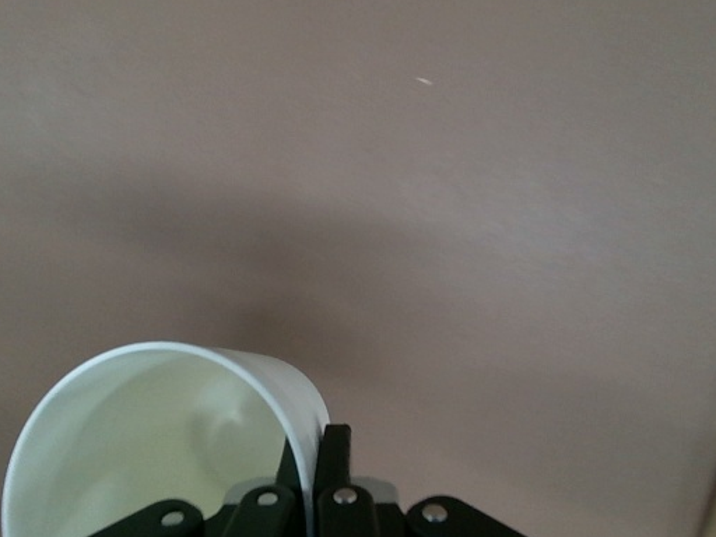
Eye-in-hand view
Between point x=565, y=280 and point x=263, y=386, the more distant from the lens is point x=565, y=280.
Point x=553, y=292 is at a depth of thirty-one centimetres.
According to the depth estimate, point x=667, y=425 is thirty-one centimetres from the camera.
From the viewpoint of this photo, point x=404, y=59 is thirty-one centimetres away.
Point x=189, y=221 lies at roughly thirty-two centimetres from the camera.
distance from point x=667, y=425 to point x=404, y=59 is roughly twenty-six centimetres
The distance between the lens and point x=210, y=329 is thirty-three centimetres.
